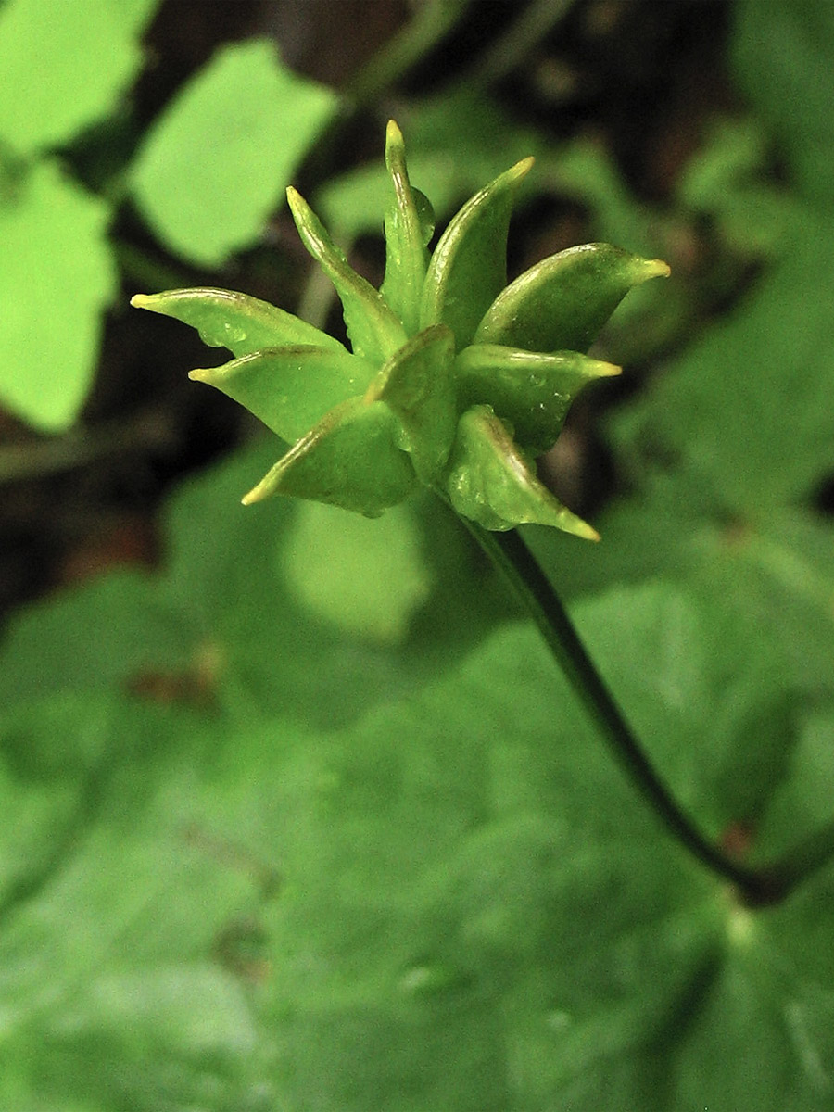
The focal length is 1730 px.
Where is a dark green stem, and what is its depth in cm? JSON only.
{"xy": [608, 708], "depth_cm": 10.1}
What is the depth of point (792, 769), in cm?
14.2
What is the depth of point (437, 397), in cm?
8.5
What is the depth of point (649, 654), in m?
0.137
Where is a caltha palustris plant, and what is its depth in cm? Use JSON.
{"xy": [444, 406], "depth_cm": 8.6}
